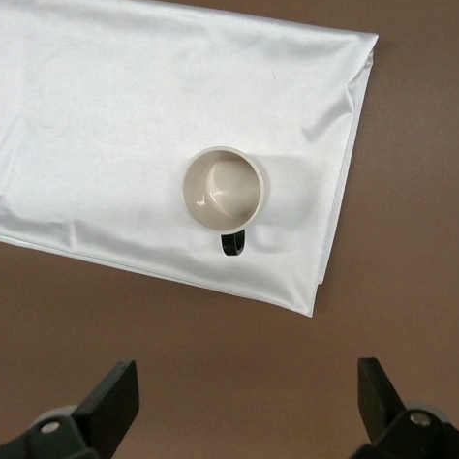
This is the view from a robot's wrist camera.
Query: What is the projected distance from the fingertips to the cup along the approach direction?
Result: 33.8 cm.
Query: quick check: the black handle left or right of the tool tip
Result: Left.
Query: lateral offset of the cup from the gripper fingers?
Result: Left 5.1 cm.
Query: In the wrist-mounted camera's frame, is an up or a down shift needed to point at the cup?
Result: Up.
Query: Find the gripper-frame vertical offset from the pointing axis to the black handle.
Result: Up 0.8 cm.
Query: What forward advance puts the fingertips level with the black handle?
Result: 29.1 cm.
